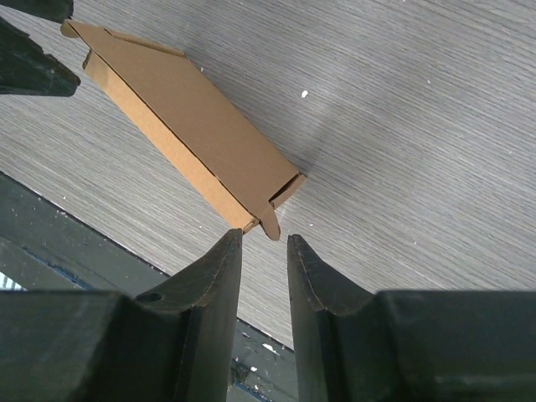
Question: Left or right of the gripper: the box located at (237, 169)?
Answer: left

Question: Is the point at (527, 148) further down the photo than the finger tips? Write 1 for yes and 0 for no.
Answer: 0

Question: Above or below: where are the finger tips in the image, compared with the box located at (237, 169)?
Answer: below

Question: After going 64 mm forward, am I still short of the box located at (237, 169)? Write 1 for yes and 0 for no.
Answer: 0

